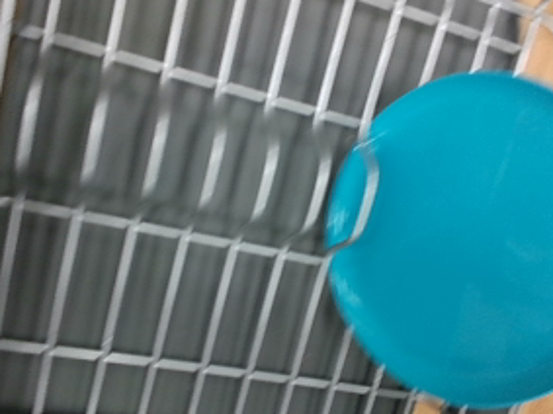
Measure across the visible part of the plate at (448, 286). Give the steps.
True size ≈ 17.2 cm
Edges: (447, 79), (447, 399)
Apparent size = 399 − 79 = 320 px
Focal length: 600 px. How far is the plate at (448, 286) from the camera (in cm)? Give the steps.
Distance = focal length × true size / apparent size = 600 × 17.2 / 320 = 32.2 cm
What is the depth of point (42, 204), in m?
0.34
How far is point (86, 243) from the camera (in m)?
0.35
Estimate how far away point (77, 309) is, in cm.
36.1
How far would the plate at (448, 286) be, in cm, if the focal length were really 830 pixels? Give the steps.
Distance = focal length × true size / apparent size = 830 × 17.2 / 320 = 44.6 cm
